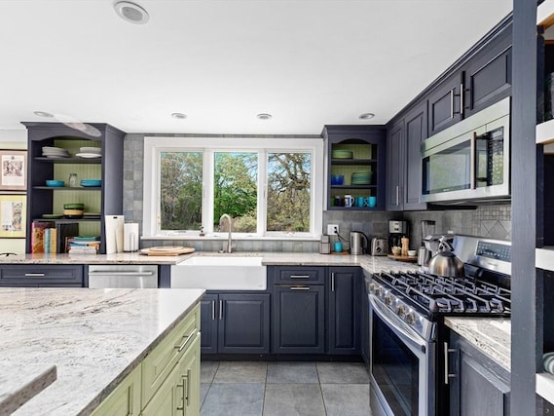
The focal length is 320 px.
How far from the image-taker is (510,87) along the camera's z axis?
1417 mm

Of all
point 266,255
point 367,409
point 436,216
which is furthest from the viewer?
point 266,255

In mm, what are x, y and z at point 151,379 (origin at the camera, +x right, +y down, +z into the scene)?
(-445, 608, 1126)

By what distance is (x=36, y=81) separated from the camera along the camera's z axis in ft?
7.36

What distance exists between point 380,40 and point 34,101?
2.77m

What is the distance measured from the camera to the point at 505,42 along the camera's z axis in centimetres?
147

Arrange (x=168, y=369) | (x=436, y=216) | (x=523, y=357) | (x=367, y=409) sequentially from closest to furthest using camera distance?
(x=523, y=357)
(x=168, y=369)
(x=367, y=409)
(x=436, y=216)

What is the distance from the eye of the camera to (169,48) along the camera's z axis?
69.3 inches

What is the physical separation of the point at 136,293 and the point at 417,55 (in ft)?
6.71

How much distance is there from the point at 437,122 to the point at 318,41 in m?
1.05

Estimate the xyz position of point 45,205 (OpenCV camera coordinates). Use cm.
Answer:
(-258, -3, 355)

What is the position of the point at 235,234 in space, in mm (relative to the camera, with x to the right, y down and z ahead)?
(-485, 306, 3679)

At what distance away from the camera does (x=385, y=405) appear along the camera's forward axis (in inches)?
71.7

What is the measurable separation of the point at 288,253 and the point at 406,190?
4.61ft

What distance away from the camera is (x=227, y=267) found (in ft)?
9.43

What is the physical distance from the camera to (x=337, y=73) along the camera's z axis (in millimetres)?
2043

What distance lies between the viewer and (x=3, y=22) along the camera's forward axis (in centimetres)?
155

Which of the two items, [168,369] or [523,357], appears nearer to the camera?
[523,357]

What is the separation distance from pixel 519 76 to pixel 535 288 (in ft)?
1.74

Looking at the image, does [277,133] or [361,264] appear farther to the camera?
[277,133]

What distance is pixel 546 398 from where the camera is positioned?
679 millimetres

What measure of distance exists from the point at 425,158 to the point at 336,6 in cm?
133
